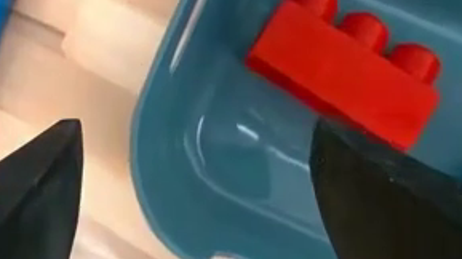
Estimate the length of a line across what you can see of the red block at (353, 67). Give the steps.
Real span ≈ 9.6 cm
Edge pixels: (270, 16), (429, 115)
Span in pixels = sqrt((429 - 270)^2 + (115 - 16)^2) = 187 px
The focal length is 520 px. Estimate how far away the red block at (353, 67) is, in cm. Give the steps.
Distance from the camera = focal length * real span / span in pixels = 520 * 9.6 / 187 = 26.7 cm
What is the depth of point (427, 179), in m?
0.077
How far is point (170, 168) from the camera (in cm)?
23.8
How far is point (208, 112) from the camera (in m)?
0.299
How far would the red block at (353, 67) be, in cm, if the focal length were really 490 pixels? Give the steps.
Distance from the camera = focal length * real span / span in pixels = 490 * 9.6 / 187 = 25.2 cm
